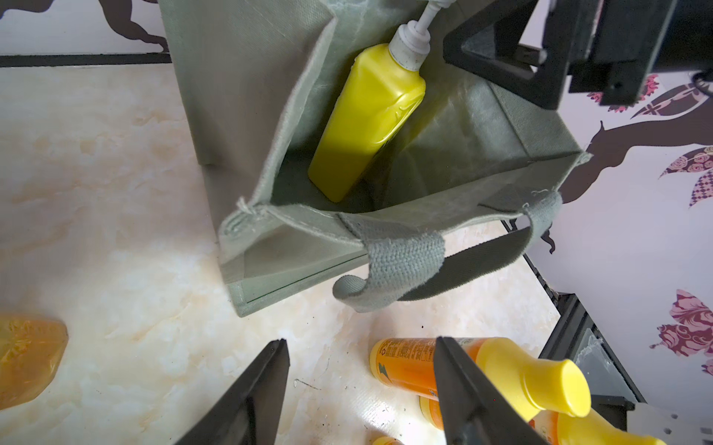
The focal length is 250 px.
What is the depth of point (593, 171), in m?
0.501
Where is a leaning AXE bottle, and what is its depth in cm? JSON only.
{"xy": [366, 116], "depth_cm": 26.4}
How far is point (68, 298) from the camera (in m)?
0.240
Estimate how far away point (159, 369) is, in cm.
25.0
